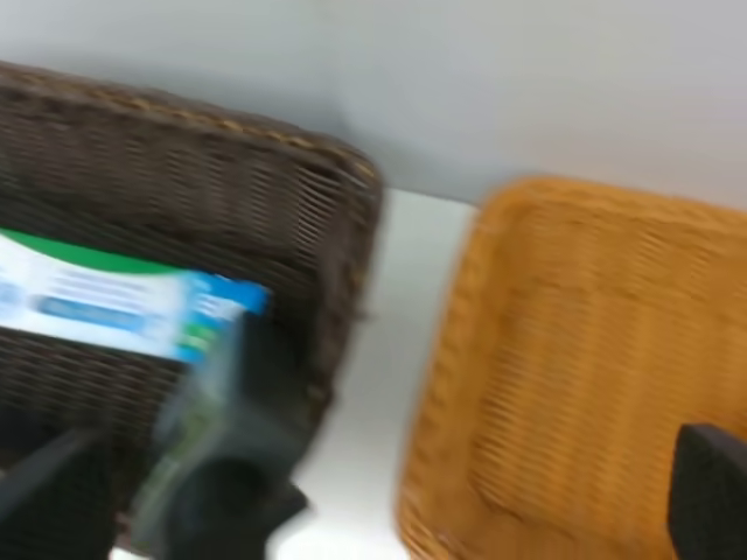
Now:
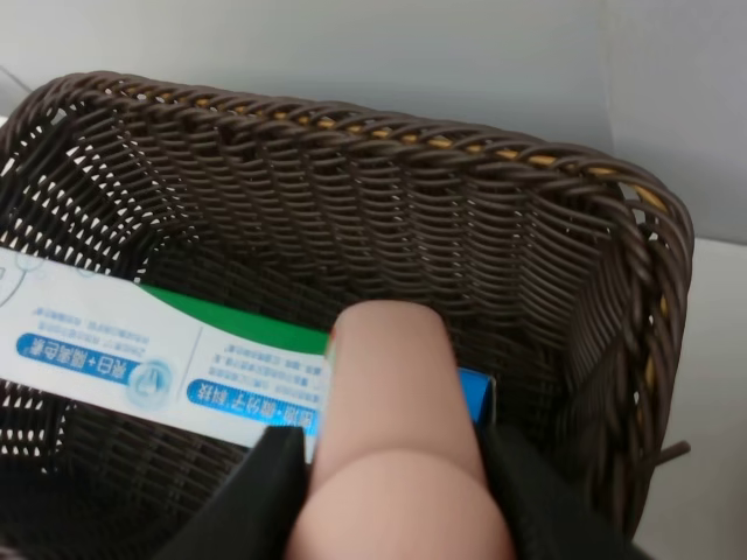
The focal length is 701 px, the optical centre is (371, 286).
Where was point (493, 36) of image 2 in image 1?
[262, 48]
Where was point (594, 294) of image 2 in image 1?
[334, 232]
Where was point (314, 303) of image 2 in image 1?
[124, 242]
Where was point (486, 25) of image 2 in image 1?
[257, 40]
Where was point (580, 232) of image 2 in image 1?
[326, 190]
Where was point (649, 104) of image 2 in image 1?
[367, 104]
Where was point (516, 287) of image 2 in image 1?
[284, 228]
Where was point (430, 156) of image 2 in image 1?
[221, 134]
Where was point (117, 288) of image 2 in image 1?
out of view
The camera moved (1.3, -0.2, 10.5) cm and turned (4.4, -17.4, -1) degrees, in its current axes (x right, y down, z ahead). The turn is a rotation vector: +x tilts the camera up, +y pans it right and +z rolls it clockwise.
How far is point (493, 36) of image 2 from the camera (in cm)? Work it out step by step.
Match in image 1: (262, 48)
Lens distortion: small
Corrected for the turn = (262, 48) rotated by (-4.4, 17.4, 1) degrees = (480, 107)
Disparity in y = 107 - 36 = 71 px
Pixels from centre = 107 - 286 = -179 px
Depth = (focal length * move down - pixels from centre * move ahead) / disparity = (701 * (-0.2) - (-179) * 10.5) / 71 = (-140.2 - (-1879.5)) / 71 = 1739.3 / 71 = 24.5 cm
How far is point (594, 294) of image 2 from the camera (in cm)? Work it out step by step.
Match in image 1: (334, 232)
Lens distortion: small
Corrected for the turn = (334, 232) rotated by (-4.4, 17.4, 1) degrees = (551, 287)
Disparity in x = 551 - 594 = -43 px
Pixels from centre = 551 - 371 = 180 px
Depth = (focal length * move right - pixels from centre * move ahead) / disparity = (701 * 1.3 - 180 * 10.5) / (-43) = (911.3 - 1890) / (-43) = -978.7 / (-43) = 22.8 cm
